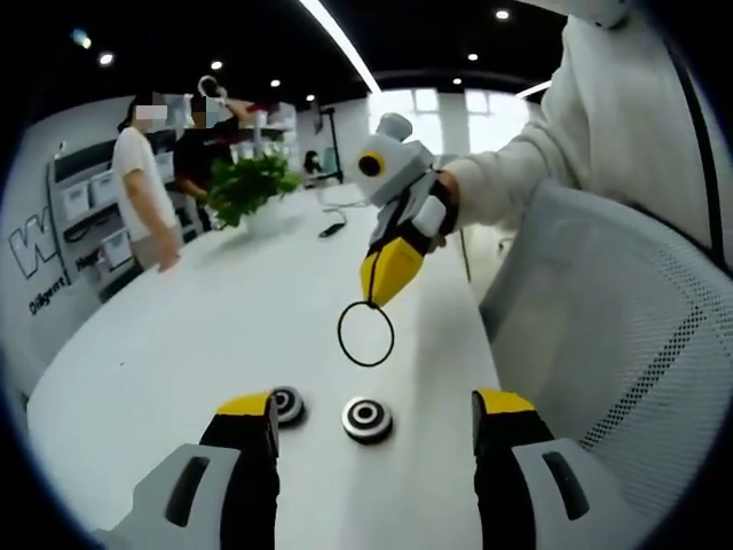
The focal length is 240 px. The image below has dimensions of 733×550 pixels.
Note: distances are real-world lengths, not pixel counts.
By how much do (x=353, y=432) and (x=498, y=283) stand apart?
257 millimetres

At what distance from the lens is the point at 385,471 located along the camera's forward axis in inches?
5.82

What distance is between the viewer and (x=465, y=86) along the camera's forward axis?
11.546 feet

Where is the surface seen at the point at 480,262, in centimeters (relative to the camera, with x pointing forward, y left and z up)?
(211.5, -102.0, 16.6)

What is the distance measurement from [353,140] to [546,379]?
5283mm

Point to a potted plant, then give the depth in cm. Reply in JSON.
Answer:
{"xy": [246, 185], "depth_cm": 64.4}

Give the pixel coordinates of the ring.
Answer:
[364, 332]

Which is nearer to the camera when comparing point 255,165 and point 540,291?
point 540,291

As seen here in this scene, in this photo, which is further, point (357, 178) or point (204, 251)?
point (204, 251)

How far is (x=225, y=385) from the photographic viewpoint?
9.14 inches

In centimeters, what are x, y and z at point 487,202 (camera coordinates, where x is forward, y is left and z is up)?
(25.6, -13.8, 9.4)

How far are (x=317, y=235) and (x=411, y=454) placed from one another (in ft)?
2.06

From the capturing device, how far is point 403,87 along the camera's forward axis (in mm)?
3835

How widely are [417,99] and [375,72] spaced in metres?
1.12

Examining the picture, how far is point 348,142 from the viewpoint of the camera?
4.50m

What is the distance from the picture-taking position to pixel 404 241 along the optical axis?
0.17 m

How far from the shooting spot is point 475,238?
2627 mm

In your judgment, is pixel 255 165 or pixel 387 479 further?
pixel 255 165

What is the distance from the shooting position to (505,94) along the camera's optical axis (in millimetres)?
3369
